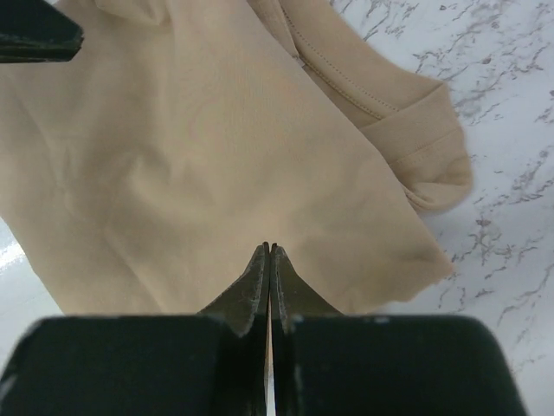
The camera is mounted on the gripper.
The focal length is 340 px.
Tell me how far into the scene the point at (476, 212) sits, measured from the camera. Tell me briefly.
Estimated at 187 millimetres.
Tell me the distance from the viewpoint to the point at (382, 77). Tell me briefly.
185 millimetres or so.
Find the real distance, not the image one, between the point at (233, 204) and the point at (349, 207). Tell me briefly.
I'd say 57 millimetres.
If you stretched a string from the point at (527, 190) straight to the point at (307, 25), how long would it be? Tell me briefly.
Estimated: 150 millimetres.
What's the distance to the point at (527, 190) from the camera position? Tell me briefly.
Estimated at 181 millimetres.
Range to the point at (307, 25)? Tell me briefly.
188 millimetres, roughly.
How big is the depth gap between the point at (173, 287) and the point at (349, 207)? Tell me briefly.
The point at (173, 287) is farther by 28 millimetres.
Tell me how far into the scene the point at (233, 204) sits, measured from the camera. Tell me briefly.
170 millimetres or so.
